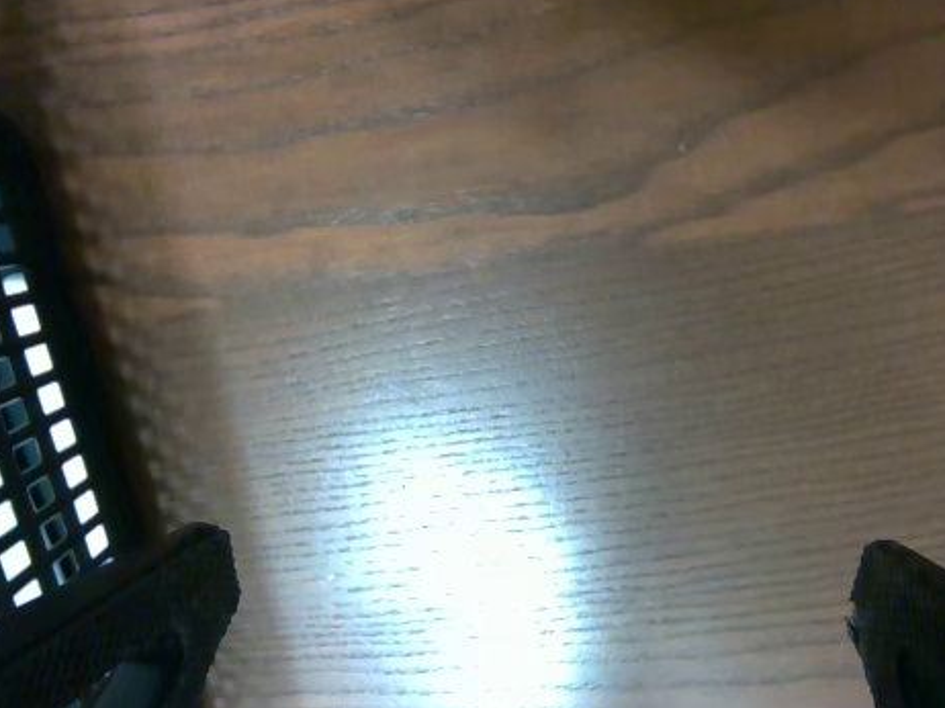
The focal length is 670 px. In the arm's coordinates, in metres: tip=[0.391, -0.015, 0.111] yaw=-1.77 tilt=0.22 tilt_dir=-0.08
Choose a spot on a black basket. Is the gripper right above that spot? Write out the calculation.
Black basket: pixel (15, 516)
Going straight down, the gripper lands at: (550, 371)
Gap right in the image ≈ -0.146 m
Gap up in the image ≈ -0.030 m
Image right, in the arm's axes = (cos(yaw), sin(yaw)) = (cos(-1.77), sin(-1.77)) = (-0.198, -0.980)
Image up, in the arm's axes = (-sin(yaw), cos(yaw)) = (0.980, -0.198)
Move = gap right × image right + gap up × image up = -0.146 × (-0.198, -0.980) + (-0.030) × (0.980, -0.198) = (0.000, 0.149) m
New position = tip + move = (0.391, -0.015) + (0.000, 0.149) = (0.391, 0.134) m
Distance to move = √(0.000² + 0.149²) = 0.149 m
Lined up (within 0.02 m)? 0.149 ≥ 0.02, so no
